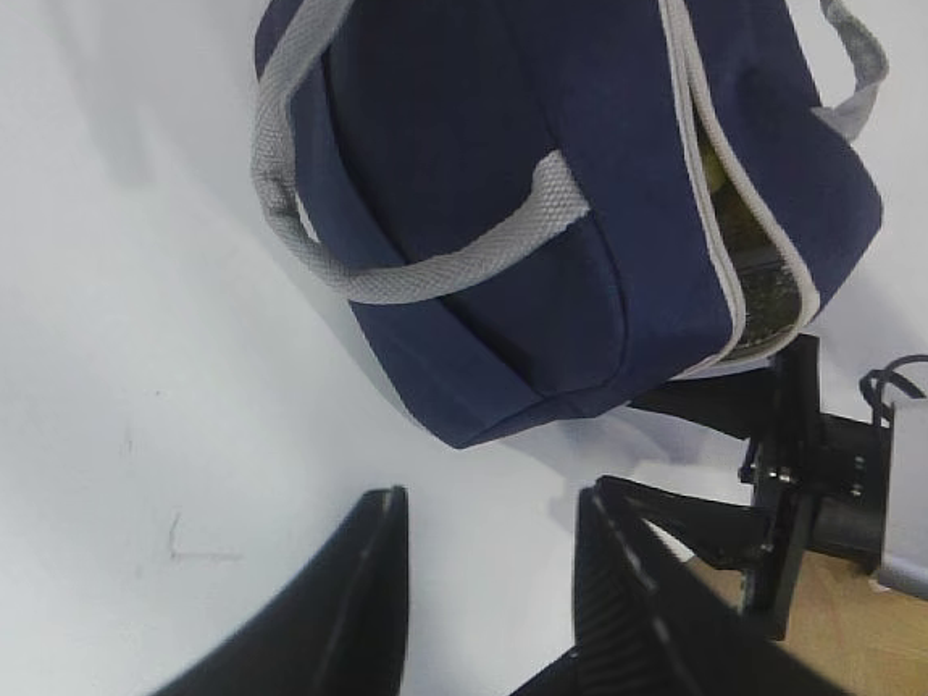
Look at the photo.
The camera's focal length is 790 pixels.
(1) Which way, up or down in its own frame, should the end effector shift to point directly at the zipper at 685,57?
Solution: Up
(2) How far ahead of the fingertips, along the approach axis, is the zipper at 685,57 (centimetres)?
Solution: Approx. 17.0 centimetres
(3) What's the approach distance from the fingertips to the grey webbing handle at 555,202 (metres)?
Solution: Approx. 0.122 metres
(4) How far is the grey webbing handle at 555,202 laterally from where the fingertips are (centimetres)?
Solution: Right: 1.8 centimetres
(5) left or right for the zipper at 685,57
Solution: Right
